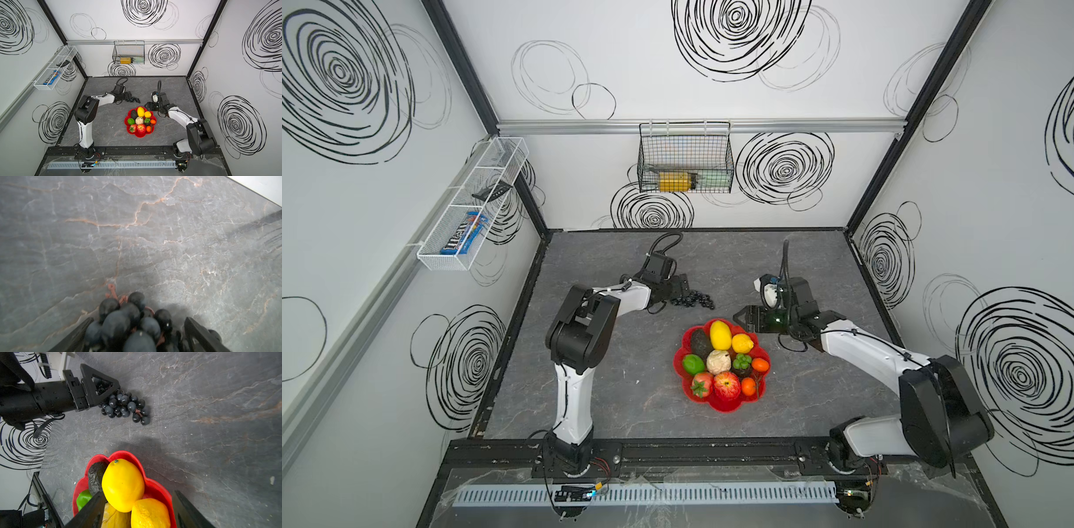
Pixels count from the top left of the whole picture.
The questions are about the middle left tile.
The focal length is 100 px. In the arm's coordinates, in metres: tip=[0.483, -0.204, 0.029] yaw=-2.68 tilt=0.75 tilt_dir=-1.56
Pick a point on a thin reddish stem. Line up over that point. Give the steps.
Thin reddish stem: pixel (112, 289)
Spot straight below the gripper: (133, 314)
Gap right in the image ≈ -0.026 m
Gap up in the image ≈ 0.027 m
Image right, in the arm's axes = (cos(yaw), sin(yaw)) = (cos(-2.68), sin(-2.68)) = (-0.895, -0.445)
Image up, in the arm's axes = (-sin(yaw), cos(yaw)) = (0.445, -0.895)
Move = gap right × image right + gap up × image up = -0.026 × (-0.895, -0.445) + 0.027 × (0.445, -0.895) = (0.035, -0.013) m
Goal = tip + move = (0.483, -0.204) + (0.035, -0.013) = (0.518, -0.217) m
Length of the move = √(0.035² + (-0.013)²) = 0.037 m
Already lined up (within 0.02 m)? 0.037 ≥ 0.02, so no
